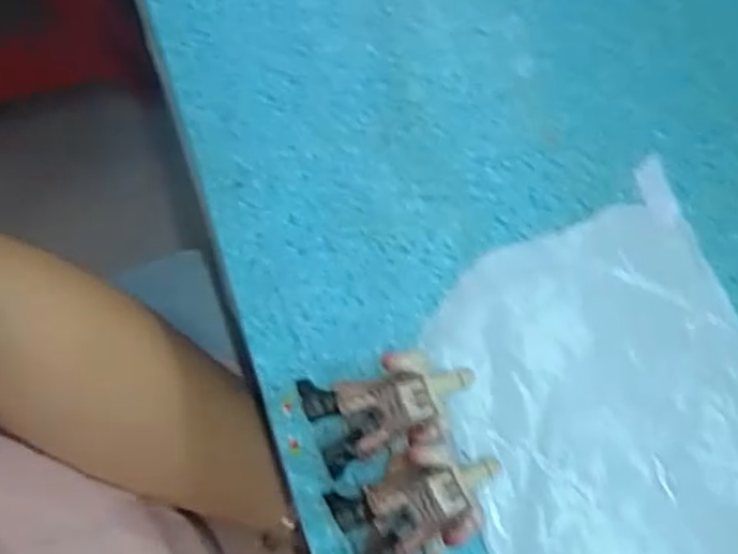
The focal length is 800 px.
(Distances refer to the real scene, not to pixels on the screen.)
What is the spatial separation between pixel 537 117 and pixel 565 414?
0.12 m

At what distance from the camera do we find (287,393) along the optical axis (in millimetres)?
305

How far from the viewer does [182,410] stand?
35.7cm

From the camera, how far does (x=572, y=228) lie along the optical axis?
0.31 meters

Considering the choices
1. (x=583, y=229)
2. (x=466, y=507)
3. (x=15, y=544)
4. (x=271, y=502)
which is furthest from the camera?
(x=271, y=502)

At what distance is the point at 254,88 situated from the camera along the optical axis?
1.104 ft

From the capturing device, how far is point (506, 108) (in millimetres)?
323

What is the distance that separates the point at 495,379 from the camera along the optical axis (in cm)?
29.9

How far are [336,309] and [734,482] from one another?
0.16 metres

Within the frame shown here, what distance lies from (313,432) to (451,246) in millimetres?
88

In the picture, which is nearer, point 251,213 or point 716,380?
point 716,380

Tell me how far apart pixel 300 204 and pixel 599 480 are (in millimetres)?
156

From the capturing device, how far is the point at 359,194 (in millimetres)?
320

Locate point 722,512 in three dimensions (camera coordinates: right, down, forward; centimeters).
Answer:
(12.6, 8.4, 27.8)

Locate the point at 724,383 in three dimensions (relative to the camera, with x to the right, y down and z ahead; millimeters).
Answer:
(132, 39, 288)

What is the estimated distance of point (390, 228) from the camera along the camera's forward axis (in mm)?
314

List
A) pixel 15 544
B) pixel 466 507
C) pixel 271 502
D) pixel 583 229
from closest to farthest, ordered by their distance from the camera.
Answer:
pixel 466 507 → pixel 583 229 → pixel 15 544 → pixel 271 502

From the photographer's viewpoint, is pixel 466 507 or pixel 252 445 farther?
pixel 252 445

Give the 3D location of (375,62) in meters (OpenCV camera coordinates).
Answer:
(0.003, -0.089, 0.334)

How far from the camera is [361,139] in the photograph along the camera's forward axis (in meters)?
0.33

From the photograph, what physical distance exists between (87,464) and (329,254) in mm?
156

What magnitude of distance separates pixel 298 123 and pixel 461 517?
0.17m
